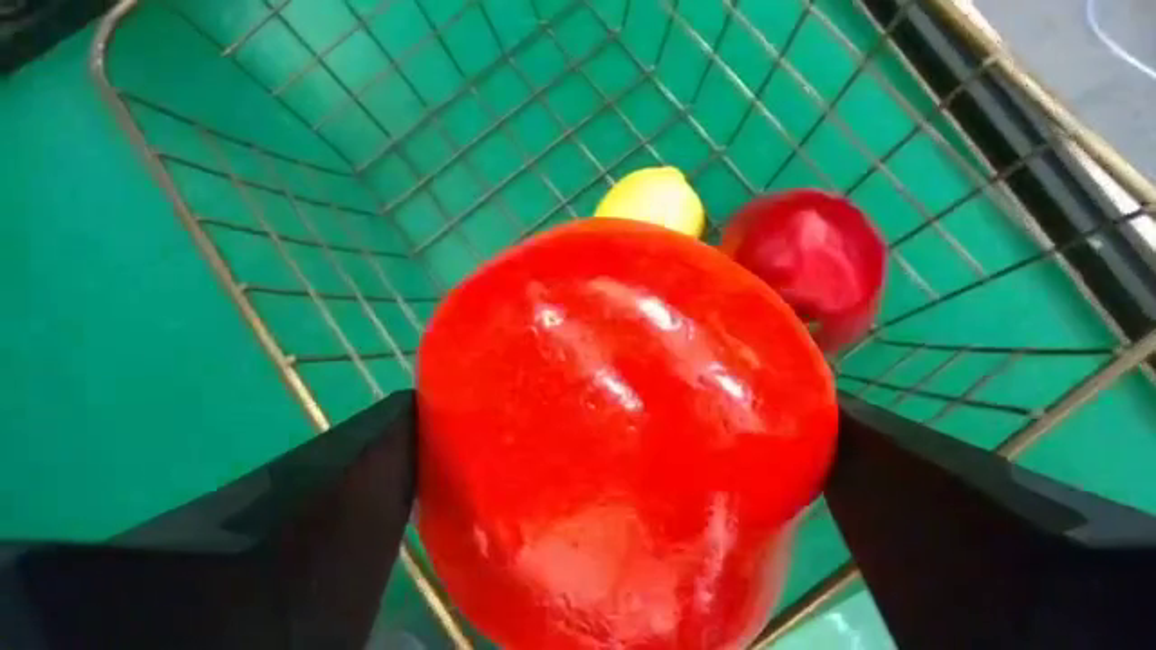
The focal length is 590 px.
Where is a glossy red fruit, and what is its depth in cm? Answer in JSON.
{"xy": [622, 425], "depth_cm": 8.5}
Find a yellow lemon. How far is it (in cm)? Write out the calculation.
Location: (652, 199)
Edge pixels: (611, 187), (703, 206)
Size in pixels = sqrt((703 - 611)^2 + (206 - 187)^2) = 94 px
Actual size: about 4.0 cm
Distance from the camera = focal length * actual size / size in pixels = 590 * 4.0 / 94 = 25.1 cm
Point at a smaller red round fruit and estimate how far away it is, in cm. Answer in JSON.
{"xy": [808, 257], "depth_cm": 21.6}
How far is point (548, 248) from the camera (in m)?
0.094
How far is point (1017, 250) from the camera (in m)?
0.273
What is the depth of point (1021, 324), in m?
0.269
